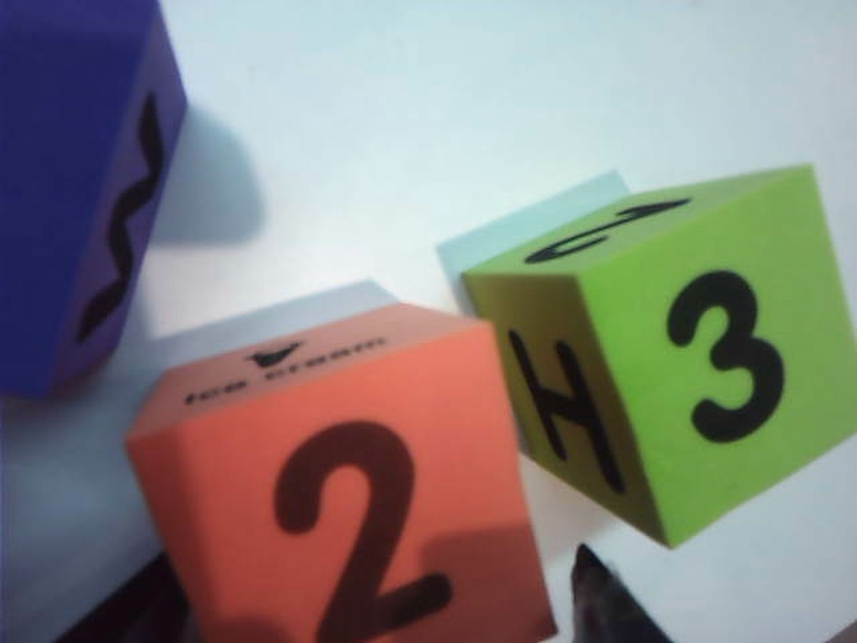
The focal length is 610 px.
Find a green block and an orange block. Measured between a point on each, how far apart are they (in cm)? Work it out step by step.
Green block: pixel (670, 377), depth ≈ 9.7 cm
Orange block: pixel (342, 497), depth ≈ 8.0 cm
Difference in the image plane ≈ 5.1 cm
Depth difference = 9.7 - 8.0 = 1.7 cm
Total distance = √(difference in the image plane² + depth difference²) = √(5.1² + 1.7²) = 5.4 cm
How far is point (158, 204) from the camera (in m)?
0.12
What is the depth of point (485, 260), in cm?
13.8
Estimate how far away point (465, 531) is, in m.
0.09
